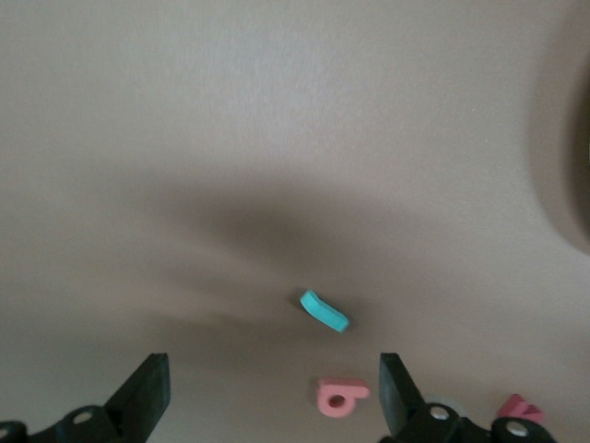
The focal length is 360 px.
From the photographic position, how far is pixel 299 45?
0.191 metres

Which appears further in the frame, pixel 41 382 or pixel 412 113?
pixel 41 382

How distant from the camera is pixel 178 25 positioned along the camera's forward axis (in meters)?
0.184

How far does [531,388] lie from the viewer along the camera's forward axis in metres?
0.255

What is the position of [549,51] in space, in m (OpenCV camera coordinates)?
(0.143, -0.099, 0.201)

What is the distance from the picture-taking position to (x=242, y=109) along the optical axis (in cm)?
19.6

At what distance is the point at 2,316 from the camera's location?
0.212m

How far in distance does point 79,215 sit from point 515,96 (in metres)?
0.260

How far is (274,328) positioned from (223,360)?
0.040m

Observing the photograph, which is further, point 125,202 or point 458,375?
point 458,375

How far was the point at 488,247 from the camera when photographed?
8.92 inches

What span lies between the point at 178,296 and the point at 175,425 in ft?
0.307

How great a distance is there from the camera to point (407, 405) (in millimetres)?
114

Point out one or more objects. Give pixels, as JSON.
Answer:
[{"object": "cream-white plate", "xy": [577, 185]}]

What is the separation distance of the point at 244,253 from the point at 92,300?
0.097 m

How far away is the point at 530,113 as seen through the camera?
0.209m

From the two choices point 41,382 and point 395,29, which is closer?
point 395,29

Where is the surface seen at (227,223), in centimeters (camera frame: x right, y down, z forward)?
(-4.1, -0.1, 21.0)
